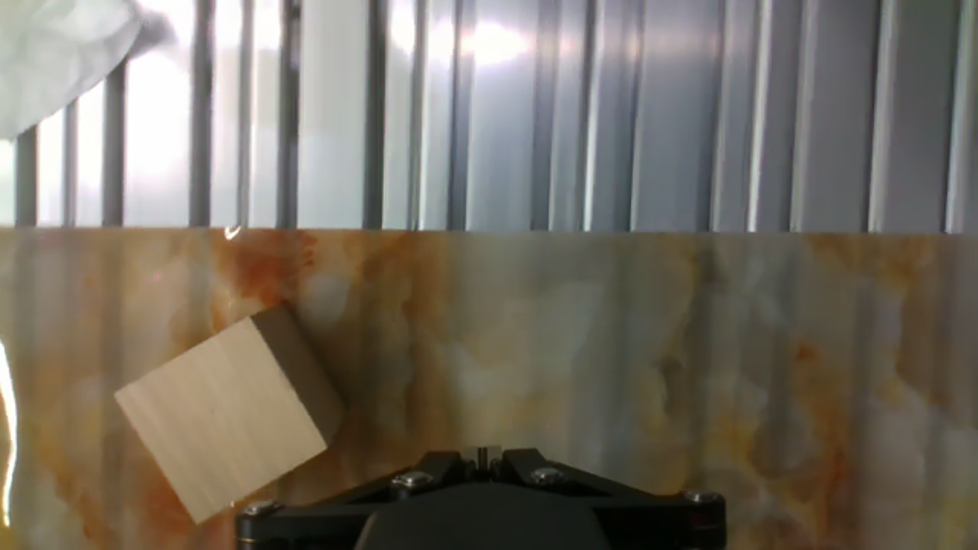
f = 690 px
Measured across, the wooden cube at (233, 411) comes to 7 cm.
